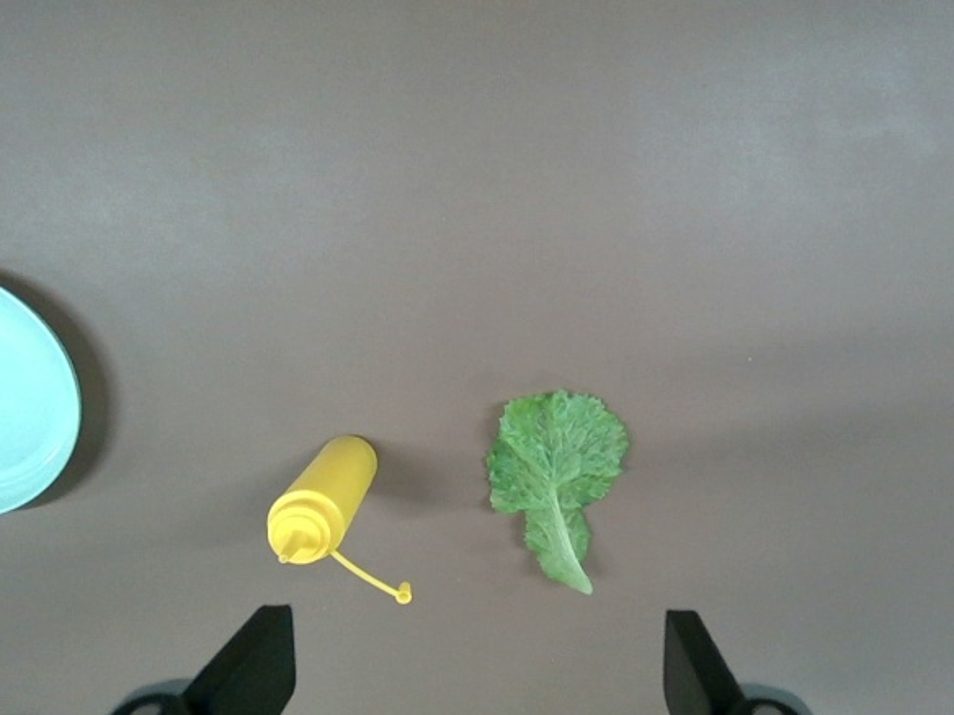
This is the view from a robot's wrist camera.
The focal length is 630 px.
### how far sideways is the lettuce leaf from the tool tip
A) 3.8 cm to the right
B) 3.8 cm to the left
A

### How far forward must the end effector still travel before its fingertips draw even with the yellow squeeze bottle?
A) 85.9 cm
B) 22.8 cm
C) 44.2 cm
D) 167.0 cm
B

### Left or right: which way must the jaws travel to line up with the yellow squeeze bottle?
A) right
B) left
B

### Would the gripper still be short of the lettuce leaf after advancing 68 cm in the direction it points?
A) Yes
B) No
B

